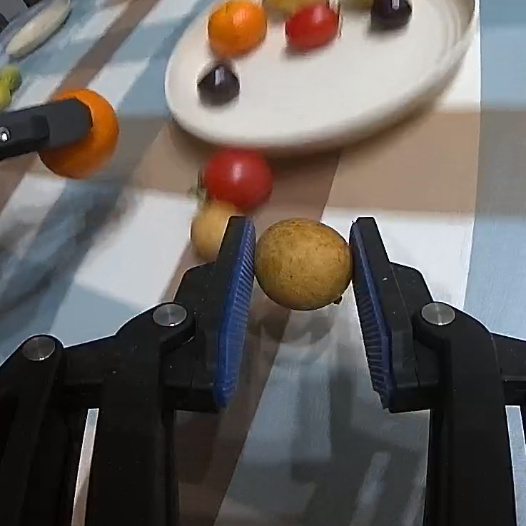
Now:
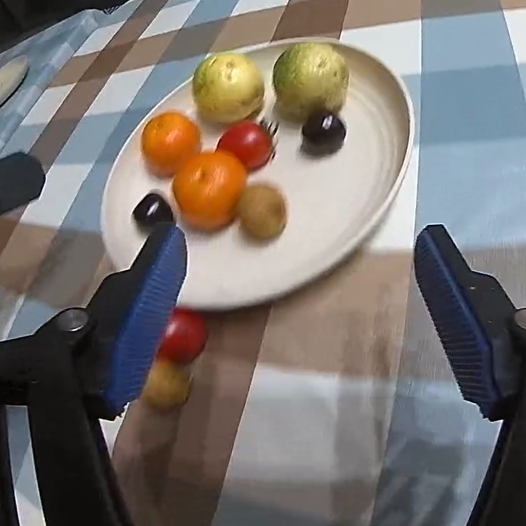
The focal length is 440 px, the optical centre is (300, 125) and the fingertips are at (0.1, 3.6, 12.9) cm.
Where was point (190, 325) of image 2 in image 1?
[253, 167]
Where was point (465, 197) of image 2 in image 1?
out of view
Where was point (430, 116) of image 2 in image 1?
[488, 10]
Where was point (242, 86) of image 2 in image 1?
out of view
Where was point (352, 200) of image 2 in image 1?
[420, 65]
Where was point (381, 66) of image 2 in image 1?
out of view
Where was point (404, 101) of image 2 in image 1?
out of view
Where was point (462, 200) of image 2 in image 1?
[523, 69]
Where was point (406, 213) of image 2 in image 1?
[472, 79]
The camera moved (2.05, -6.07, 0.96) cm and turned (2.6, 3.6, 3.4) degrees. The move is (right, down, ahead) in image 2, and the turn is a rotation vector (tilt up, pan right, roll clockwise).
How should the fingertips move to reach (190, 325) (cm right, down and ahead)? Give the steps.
Match in image 1: (253, 167)
Lens distortion: too large to triangulate
Estimated depth ≈ 17.4 cm
Right of the camera ≈ -4.8 cm
Down from the camera ≈ 8.8 cm
Offset = (right, down, depth) - fingertips = (-4.8, 8.8, 17.4) - (0.1, 3.6, 12.9) = (-4.9, 5.2, 4.5) cm
Between the fingers? no
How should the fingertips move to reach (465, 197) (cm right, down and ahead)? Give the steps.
Match in image 1: out of view, so can't triangulate
Estimated depth ≈ 19.5 cm
Right of the camera ≈ 7.8 cm
Down from the camera ≈ 3.4 cm
Offset = (right, down, depth) - fingertips = (7.8, 3.4, 19.5) - (0.1, 3.6, 12.9) = (7.7, -0.2, 6.6) cm
Between the fingers? no
